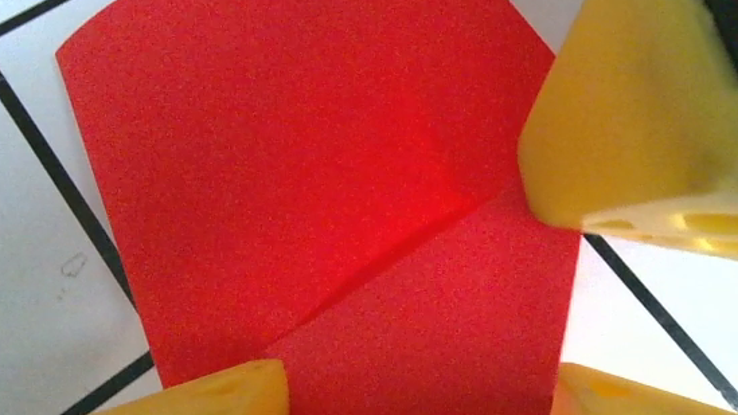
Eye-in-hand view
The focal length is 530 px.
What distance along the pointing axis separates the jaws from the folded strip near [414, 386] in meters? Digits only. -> 0.009
